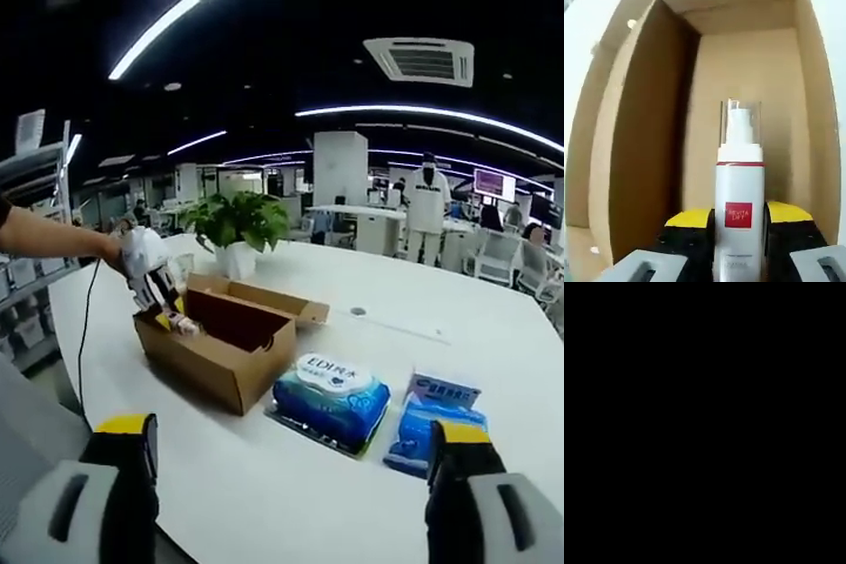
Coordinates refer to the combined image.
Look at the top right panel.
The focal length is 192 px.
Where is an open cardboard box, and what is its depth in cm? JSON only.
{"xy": [748, 74], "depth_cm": 21.5}
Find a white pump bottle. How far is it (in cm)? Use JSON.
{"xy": [740, 211], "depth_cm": 9.6}
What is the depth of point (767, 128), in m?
0.19
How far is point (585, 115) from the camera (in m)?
0.22
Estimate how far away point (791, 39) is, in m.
0.22
